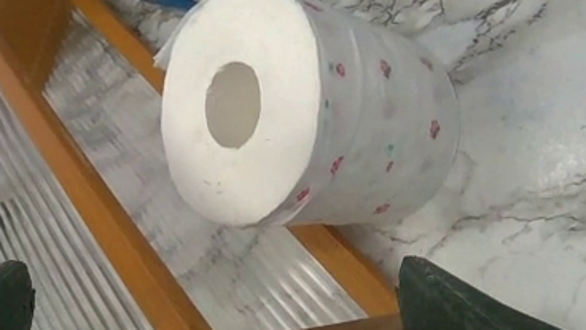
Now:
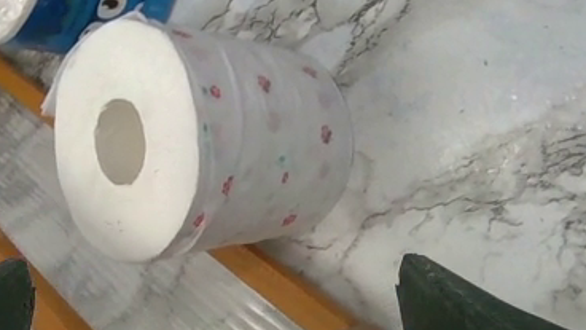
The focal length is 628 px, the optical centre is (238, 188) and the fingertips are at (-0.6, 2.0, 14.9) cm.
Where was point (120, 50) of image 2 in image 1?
[248, 13]
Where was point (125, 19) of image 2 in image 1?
out of view
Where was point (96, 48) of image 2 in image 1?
[222, 8]
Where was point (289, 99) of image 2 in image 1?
[406, 88]
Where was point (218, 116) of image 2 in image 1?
[340, 94]
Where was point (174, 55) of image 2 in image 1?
[305, 26]
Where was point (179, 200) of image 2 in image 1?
[287, 171]
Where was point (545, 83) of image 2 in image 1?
out of view
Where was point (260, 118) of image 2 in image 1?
[377, 103]
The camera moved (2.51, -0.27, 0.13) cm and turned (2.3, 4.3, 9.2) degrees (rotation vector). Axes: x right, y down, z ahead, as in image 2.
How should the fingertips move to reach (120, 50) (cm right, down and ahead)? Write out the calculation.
Same point in image 1: (248, 13)
Lens distortion: small
Corrected for the turn = (248, 13) rotated by (-2.3, -4.3, -9.2) degrees = (175, 44)
Parallax in x = 175 - 120 = 55 px
Pixels from centre = 175 - 238 = -63 px
Depth = (focal length * move right - pixels from centre * move ahead) / parallax = (628 * 2.51 - (-63) * 0.13) / 55 = (1576.28 - (-8.19)) / 55 = 1584.47 / 55 = 28.8 cm
Right of the camera = (x - centre x) * depth / focal length = (120 - 238) * 28.8 / 628 = -5.4 cm
Down from the camera = (y - centre y) * depth / focal length = (50 - 188) * 28.8 / 628 = -6.3 cm
From the fingertips = (right, down, depth) - fingertips = (-5.4, -6.3, 28.8) - (-0.6, 2.0, 14.9) = (-4.8, -8.3, 13.9) cm
Between the fingers? no
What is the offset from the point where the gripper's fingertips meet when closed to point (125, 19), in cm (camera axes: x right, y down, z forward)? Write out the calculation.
Same point in image 1: out of view, so can't triangulate
Estimated depth: about 27.9 cm
Right of the camera = (x - centre x) * depth / focal length = (125 - 238) * 27.9 / 628 = -5.0 cm
Down from the camera = (y - centre y) * depth / focal length = (19 - 188) * 27.9 / 628 = -7.5 cm
From the fingertips = (right, down, depth) - fingertips = (-5.0, -7.5, 27.9) - (-0.6, 2.0, 14.9) = (-4.4, -9.5, 13.0) cm
Between the fingers? no
